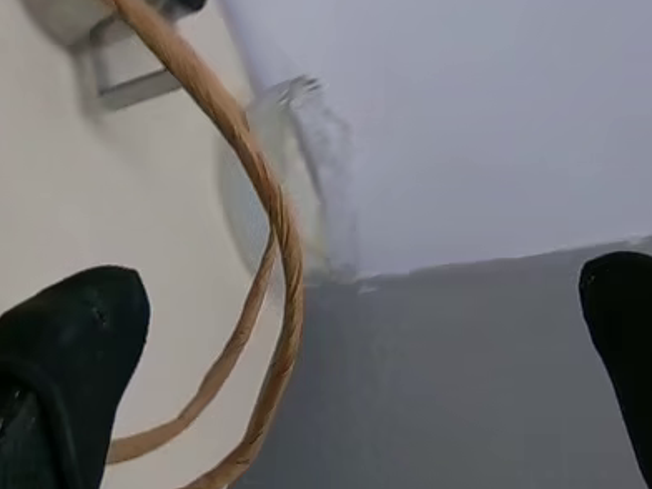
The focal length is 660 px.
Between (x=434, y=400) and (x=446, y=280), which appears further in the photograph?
(x=446, y=280)

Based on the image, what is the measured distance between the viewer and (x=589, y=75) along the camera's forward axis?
560 millimetres

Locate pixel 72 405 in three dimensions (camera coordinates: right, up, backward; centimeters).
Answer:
(-2.8, -1.8, -7.1)

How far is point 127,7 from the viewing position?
143 millimetres

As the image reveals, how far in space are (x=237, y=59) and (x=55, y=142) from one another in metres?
0.290

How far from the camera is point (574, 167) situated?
24.06 inches

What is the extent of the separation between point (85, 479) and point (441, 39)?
0.539 m

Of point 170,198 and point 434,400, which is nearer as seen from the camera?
point 170,198

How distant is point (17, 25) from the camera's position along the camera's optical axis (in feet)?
1.000

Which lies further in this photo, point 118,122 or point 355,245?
point 355,245

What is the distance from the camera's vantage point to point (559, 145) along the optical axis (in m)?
0.601

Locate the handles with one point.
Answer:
(280, 240)

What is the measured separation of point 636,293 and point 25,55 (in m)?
0.301

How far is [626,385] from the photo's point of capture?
0.093 meters

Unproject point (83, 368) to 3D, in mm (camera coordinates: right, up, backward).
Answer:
(-29, -15, -77)

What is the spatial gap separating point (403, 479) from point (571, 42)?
374mm

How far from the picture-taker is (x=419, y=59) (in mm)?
570

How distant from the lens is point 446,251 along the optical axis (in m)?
0.682
